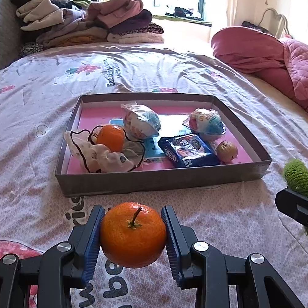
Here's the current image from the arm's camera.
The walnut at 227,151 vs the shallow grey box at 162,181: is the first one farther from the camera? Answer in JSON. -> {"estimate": true}
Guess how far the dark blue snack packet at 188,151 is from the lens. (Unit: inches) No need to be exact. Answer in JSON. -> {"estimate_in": 10}
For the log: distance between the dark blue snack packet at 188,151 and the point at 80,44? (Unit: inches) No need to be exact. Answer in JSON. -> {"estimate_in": 46}
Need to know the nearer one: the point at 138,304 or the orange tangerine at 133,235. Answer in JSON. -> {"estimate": "orange tangerine at 133,235"}
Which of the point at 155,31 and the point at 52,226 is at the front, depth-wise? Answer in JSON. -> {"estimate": "point at 52,226"}
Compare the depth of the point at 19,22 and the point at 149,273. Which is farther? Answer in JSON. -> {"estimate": "point at 19,22"}
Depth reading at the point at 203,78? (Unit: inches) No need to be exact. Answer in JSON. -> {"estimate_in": 23}
